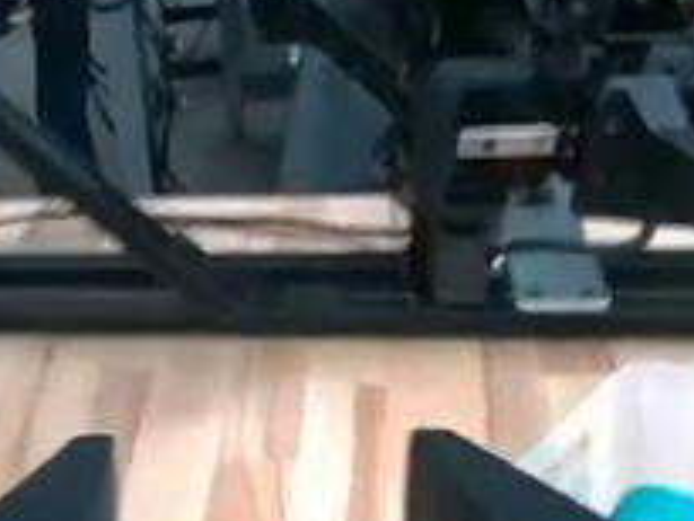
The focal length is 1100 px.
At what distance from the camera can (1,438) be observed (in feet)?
1.908

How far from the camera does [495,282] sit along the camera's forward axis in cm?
66.6

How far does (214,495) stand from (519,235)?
255mm

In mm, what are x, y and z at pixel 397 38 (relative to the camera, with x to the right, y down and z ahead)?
(25, -122, 623)

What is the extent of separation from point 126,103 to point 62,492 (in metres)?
1.687

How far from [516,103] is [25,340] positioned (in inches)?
13.73

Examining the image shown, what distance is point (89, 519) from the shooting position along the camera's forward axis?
0.082m

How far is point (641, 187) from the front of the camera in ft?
1.486

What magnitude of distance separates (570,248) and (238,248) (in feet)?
0.697

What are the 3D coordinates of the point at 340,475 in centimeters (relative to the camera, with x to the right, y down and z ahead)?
(-0.5, 10.9, 55.7)

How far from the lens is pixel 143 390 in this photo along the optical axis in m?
0.618

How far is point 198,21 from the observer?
3.057 meters

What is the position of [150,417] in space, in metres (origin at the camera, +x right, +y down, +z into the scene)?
(-0.110, 0.087, 0.596)

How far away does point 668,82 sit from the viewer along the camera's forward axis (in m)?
0.454

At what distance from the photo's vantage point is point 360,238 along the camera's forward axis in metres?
0.745

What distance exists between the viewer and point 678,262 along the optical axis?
0.696 m
